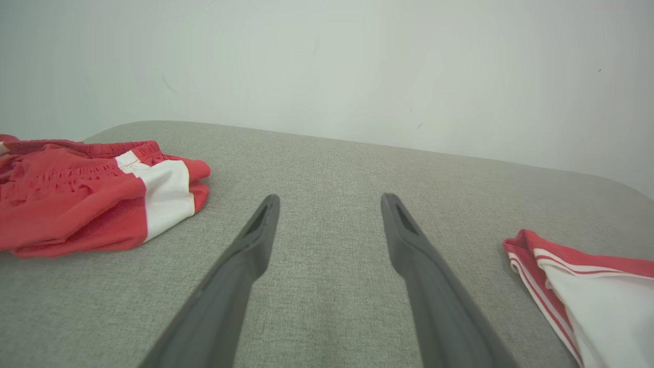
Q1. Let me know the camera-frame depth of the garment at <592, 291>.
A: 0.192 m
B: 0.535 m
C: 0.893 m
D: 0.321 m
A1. A

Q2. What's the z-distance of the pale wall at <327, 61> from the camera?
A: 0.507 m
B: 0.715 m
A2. A

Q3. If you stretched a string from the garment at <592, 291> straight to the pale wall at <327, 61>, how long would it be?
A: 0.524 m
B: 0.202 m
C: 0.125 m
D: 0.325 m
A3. A

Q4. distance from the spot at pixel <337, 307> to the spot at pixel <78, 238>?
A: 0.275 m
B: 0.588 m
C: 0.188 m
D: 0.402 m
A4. C

